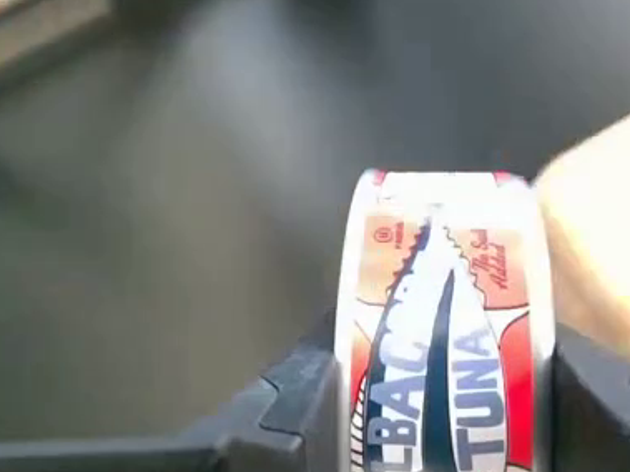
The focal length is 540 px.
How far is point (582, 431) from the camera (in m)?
0.070
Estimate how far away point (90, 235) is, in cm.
36.3
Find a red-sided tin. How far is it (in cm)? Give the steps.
Position in the image: (446, 313)
Opposite edges: (336, 353), (551, 353)
Span in pixels = 551 - 336 = 215 px
Actual span ≈ 3.3 cm
Depth = focal length * actual span / span in pixels = 540 * 3.3 / 215 = 8.3 cm
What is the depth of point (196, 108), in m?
0.385
